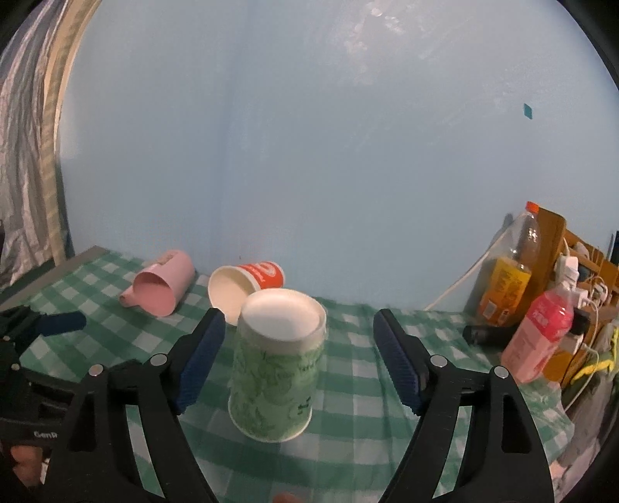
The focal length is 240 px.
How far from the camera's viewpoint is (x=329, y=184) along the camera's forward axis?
360 millimetres

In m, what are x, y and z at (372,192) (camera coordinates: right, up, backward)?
(0.115, 0.093, -0.358)

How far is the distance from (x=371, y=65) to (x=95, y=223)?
2.189 ft

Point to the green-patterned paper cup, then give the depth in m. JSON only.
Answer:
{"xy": [276, 364], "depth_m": 0.136}

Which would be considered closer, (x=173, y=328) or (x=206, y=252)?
(x=173, y=328)

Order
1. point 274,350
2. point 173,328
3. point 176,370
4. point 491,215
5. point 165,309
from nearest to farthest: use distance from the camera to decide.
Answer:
point 176,370, point 274,350, point 173,328, point 165,309, point 491,215

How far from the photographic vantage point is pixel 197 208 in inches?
15.35

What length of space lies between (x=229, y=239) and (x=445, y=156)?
1.314 feet

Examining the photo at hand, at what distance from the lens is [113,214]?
16.02 inches

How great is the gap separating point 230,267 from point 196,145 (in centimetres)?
22.4

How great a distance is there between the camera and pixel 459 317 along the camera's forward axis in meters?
0.399

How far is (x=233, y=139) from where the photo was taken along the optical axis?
34.4cm

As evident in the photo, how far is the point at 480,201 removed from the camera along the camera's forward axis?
0.341 metres

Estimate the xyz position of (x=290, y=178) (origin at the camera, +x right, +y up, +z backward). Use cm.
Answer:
(-1.4, 11.4, -36.2)

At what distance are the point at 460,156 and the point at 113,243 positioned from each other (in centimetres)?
73.7

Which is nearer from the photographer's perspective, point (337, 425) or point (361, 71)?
point (337, 425)

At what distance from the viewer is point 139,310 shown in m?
0.293

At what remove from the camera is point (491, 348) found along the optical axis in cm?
30.5
